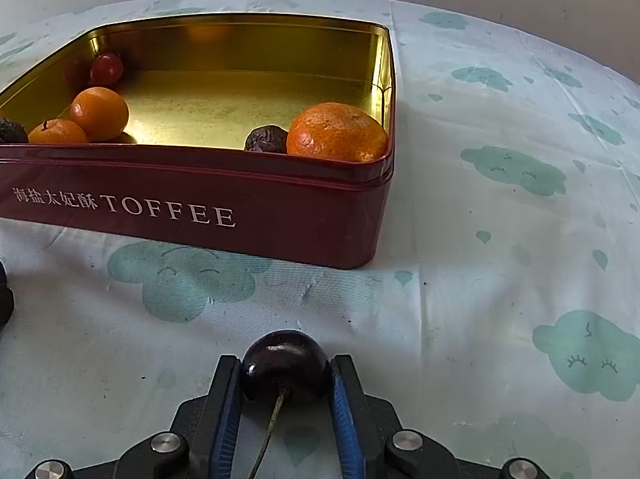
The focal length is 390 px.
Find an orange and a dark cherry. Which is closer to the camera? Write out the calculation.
Orange: pixel (330, 130), depth ≈ 14.0 cm
Dark cherry: pixel (288, 360), depth ≈ 11.0 cm
Compare the depths: 11.0 < 14.0
Closer to the camera: dark cherry
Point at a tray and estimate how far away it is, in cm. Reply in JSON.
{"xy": [203, 78], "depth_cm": 27.0}
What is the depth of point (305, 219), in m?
0.14
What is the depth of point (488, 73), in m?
0.29
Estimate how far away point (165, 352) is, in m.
0.14
